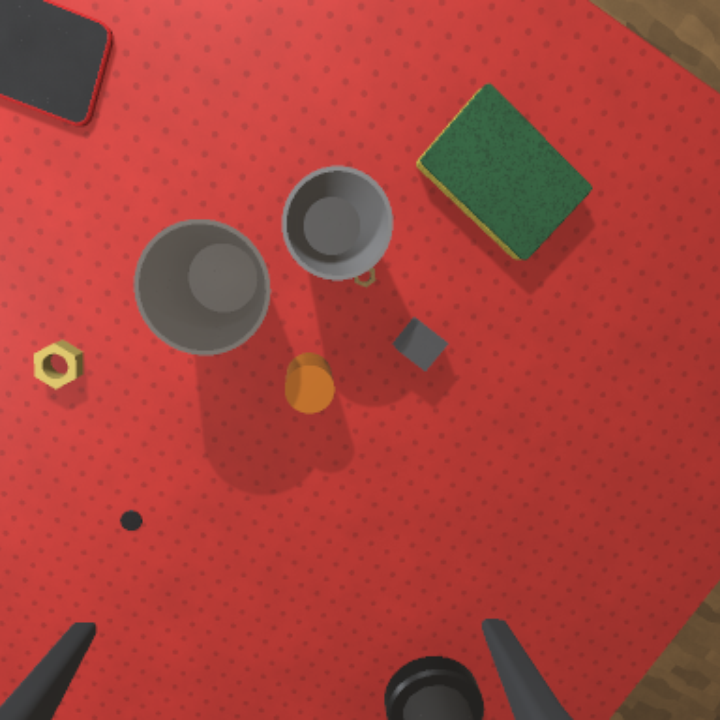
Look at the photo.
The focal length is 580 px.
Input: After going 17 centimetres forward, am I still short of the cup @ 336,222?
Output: yes
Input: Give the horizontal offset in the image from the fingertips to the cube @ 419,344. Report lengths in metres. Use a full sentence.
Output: Compared with the fingertips, the cube @ 419,344 sits off to the side by 0.083 metres right.
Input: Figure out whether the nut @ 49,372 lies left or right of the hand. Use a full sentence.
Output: Horizontally, the nut @ 49,372 is offset from the gripper to the left.
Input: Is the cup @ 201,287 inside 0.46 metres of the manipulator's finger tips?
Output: yes
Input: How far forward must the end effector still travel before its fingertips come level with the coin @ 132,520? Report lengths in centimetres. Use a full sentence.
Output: Depth-wise, along the approach, the coin @ 132,520 lies in front of the fingers by 33.3 centimetres.
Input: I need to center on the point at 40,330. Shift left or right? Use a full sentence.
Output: From the hand's current position, the point at 40,330 is to the left.
